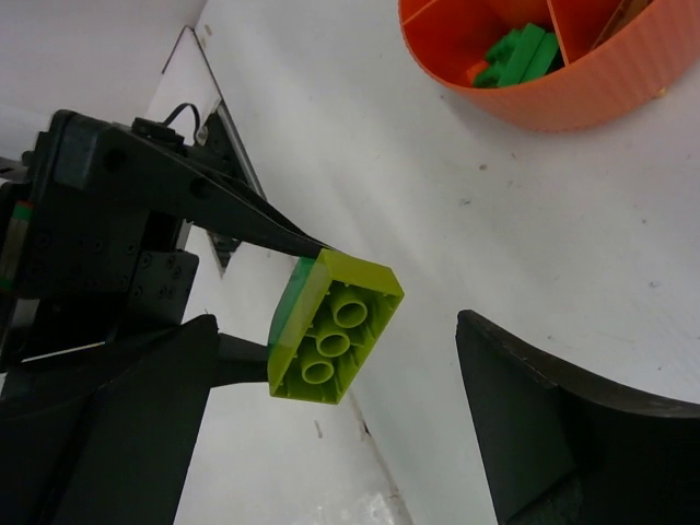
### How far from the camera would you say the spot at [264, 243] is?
0.181 m.

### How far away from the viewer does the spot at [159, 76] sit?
0.719 m.

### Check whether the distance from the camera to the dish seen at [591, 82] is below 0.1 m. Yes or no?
No.

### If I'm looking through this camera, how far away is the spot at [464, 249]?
0.313 m.

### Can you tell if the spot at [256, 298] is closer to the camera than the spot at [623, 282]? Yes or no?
No.

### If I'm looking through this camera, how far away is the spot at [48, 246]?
0.137 m.

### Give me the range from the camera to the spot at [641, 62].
0.183 m.

